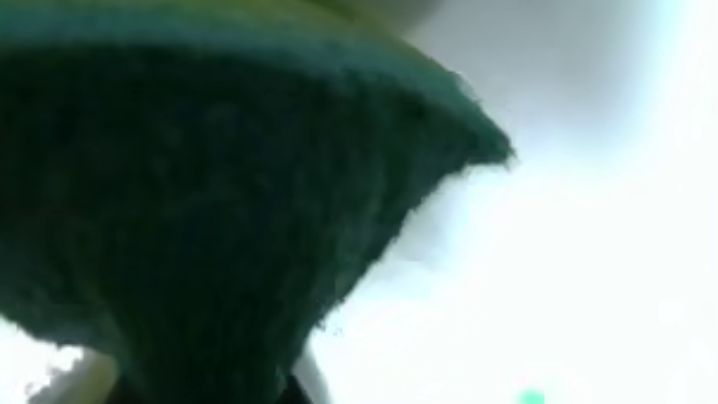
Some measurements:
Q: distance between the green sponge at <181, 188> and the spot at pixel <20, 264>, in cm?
2.4 cm.
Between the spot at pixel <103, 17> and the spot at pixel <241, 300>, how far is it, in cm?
3.2 cm.
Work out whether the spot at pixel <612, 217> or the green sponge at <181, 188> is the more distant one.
The spot at pixel <612, 217>.
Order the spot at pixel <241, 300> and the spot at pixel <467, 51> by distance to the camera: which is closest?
The spot at pixel <241, 300>.
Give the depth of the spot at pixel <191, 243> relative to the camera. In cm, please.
7.7 cm.
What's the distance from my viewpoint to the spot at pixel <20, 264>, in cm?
8.4 cm.
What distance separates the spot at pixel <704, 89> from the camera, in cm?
12.7 cm.
